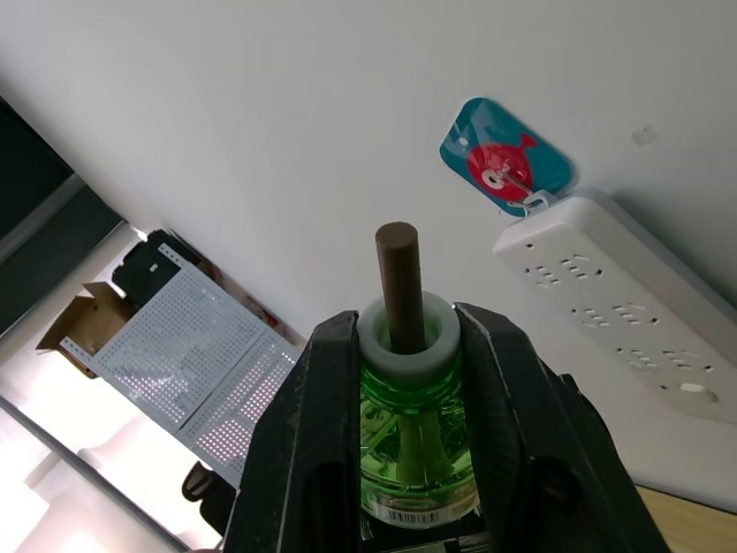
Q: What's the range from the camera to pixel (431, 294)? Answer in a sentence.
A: It's roughly 9.6 centimeters from the lens.
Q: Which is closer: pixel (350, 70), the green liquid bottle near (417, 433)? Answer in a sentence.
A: It's the green liquid bottle near (417, 433).
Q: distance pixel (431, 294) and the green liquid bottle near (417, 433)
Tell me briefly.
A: Around 2.8 centimeters, point to point.
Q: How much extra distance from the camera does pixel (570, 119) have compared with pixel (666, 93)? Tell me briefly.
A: Around 3.6 centimeters, I think.
